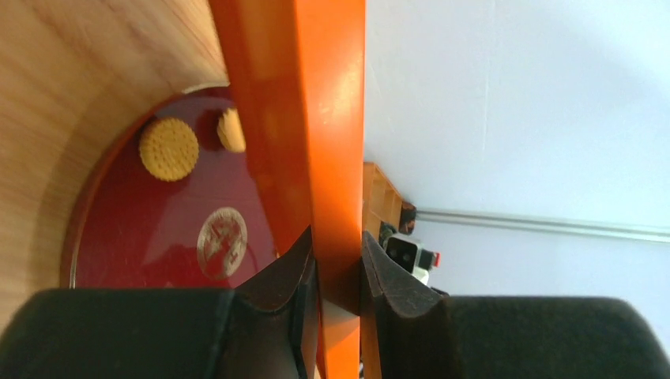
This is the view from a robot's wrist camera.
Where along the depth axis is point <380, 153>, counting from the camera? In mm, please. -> 668 mm from the camera.
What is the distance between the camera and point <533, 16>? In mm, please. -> It's about 334 mm away.
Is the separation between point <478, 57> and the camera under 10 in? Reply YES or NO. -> NO.
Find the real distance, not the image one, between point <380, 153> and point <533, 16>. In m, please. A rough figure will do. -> Close to 0.37 m.
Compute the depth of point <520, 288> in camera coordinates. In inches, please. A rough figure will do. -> 31 in or so.
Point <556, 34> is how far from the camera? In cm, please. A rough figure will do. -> Approximately 35 cm.
